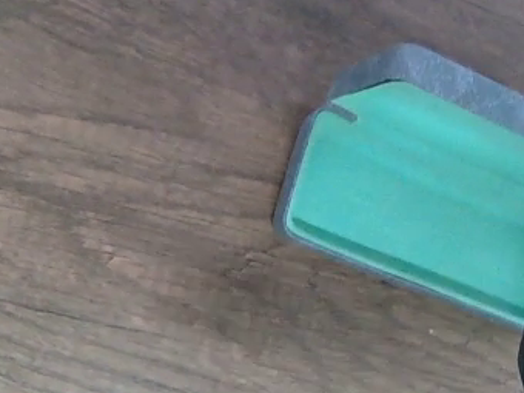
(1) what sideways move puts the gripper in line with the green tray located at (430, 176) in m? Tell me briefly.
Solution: Probably 0.099 meters to the right.
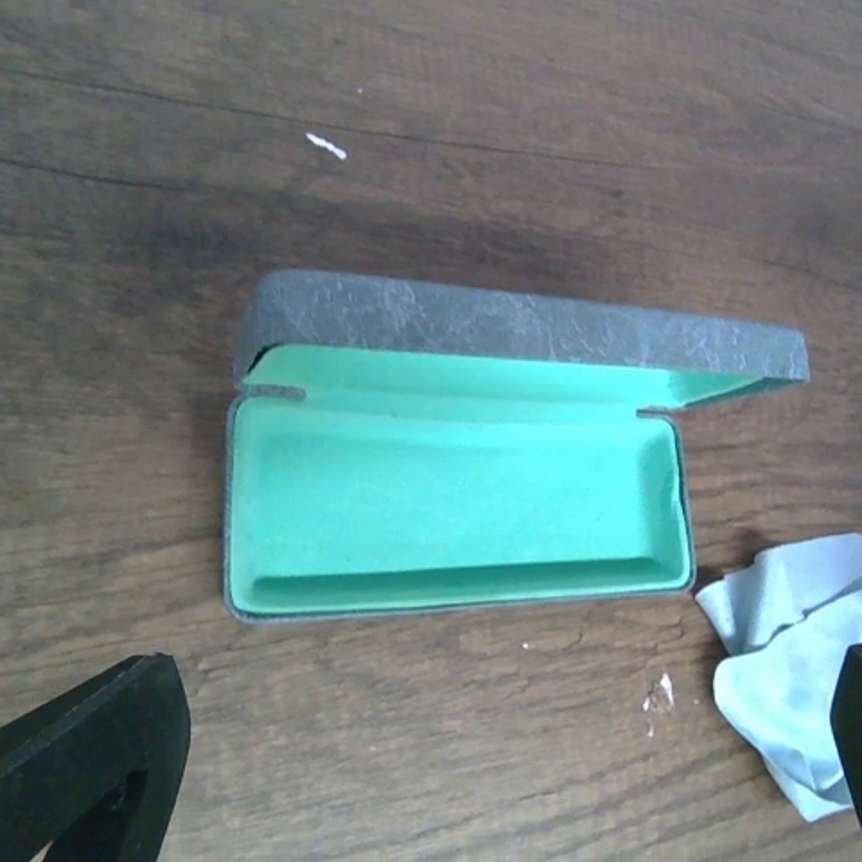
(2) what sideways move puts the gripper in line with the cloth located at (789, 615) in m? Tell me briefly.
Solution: Probably 0.114 meters to the right.
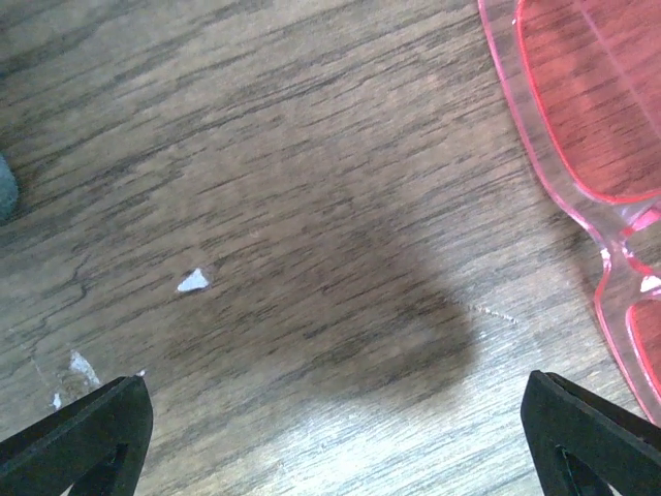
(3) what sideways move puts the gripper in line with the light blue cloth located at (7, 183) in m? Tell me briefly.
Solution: Probably 0.075 meters to the left.
